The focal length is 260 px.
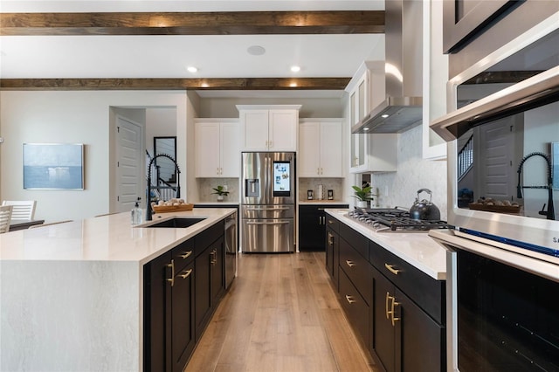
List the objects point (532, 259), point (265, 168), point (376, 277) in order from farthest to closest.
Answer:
point (265, 168) > point (376, 277) > point (532, 259)

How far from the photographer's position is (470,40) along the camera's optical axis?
30.7 inches

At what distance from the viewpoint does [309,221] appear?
4.79 meters

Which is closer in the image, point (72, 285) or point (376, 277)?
point (72, 285)

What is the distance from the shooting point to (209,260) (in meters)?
2.15

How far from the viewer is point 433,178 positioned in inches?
84.7

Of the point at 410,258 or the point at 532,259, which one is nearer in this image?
the point at 532,259

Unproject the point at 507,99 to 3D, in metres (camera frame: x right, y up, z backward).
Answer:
(0.47, 0.18, -0.54)

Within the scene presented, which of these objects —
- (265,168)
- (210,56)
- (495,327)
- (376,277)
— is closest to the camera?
(495,327)

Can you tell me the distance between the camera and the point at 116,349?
1061 millimetres

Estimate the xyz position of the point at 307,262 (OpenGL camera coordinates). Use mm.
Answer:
(432, -1201, -4125)

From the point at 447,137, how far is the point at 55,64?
5.47 metres

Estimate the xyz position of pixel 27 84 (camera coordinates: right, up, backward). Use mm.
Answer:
(-4412, 1782, -4598)

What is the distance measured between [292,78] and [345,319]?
12.4 feet

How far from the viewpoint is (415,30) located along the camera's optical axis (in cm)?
209

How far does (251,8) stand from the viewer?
275 centimetres

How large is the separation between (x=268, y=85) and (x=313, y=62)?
0.95m

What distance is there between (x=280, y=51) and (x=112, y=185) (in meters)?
3.83

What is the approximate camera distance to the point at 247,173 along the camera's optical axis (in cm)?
466

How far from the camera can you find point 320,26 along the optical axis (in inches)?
111

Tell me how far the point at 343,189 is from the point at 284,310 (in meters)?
3.18

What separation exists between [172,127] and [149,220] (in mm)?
5999
